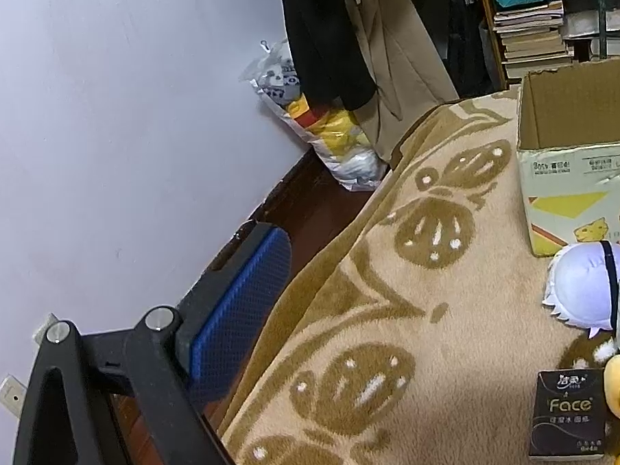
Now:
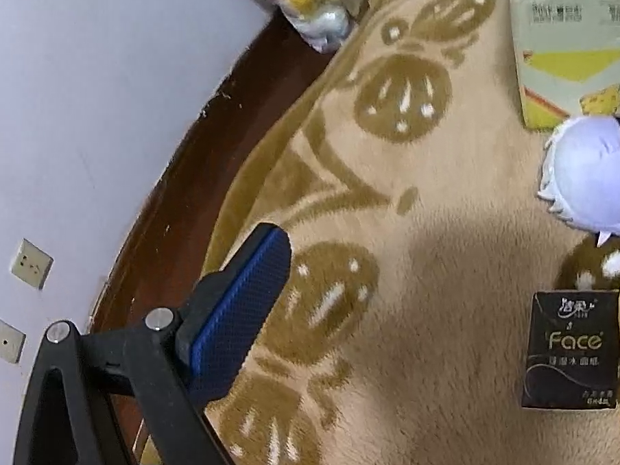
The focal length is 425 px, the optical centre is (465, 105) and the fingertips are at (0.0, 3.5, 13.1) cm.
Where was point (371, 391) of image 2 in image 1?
[406, 453]
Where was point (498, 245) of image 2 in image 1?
[511, 342]
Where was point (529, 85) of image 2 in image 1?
[535, 222]
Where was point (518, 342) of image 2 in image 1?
[527, 412]
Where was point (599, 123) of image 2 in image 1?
[588, 246]
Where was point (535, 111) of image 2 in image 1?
[541, 242]
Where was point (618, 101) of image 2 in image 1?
[604, 229]
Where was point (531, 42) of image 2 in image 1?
[535, 190]
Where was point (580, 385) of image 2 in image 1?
[575, 437]
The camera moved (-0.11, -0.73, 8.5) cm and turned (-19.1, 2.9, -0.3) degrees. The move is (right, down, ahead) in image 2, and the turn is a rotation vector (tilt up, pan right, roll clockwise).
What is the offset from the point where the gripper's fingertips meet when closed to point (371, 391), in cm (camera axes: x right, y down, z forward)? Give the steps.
Match in image 1: (406, 453)
Lens distortion: too large to triangulate
Estimated depth ≈ 20.0 cm
Right of the camera ≈ -5.5 cm
Down from the camera ≈ 16.5 cm
From the fingertips = (right, down, depth) − fingertips = (-5.5, 16.5, 20.0) − (0.0, 3.5, 13.1) = (-5.5, 13.0, 6.9) cm
If I closed now, would that point be between the fingertips? no
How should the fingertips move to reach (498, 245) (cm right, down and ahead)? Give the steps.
Match in image 1: (511, 342)
Lens distortion: too large to triangulate
Estimated depth ≈ 24.7 cm
Right of the camera ≈ 2.0 cm
Down from the camera ≈ 8.4 cm
From the fingertips = (right, down, depth) − fingertips = (2.0, 8.4, 24.7) − (0.0, 3.5, 13.1) = (2.0, 4.9, 11.6) cm
If I closed now, would that point be between the fingertips? no
